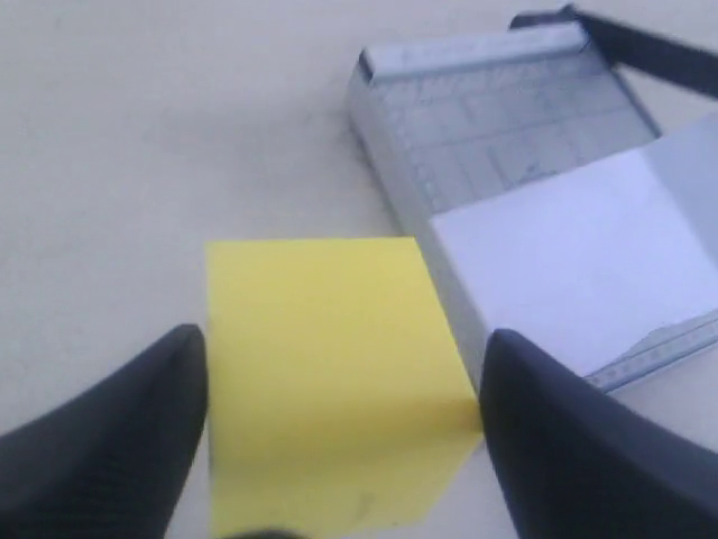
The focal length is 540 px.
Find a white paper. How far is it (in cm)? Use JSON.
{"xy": [585, 261], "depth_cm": 29.0}
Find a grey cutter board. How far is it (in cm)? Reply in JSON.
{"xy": [467, 118], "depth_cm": 32.3}
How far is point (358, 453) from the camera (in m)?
0.110
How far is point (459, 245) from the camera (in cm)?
27.8
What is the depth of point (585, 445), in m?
0.078
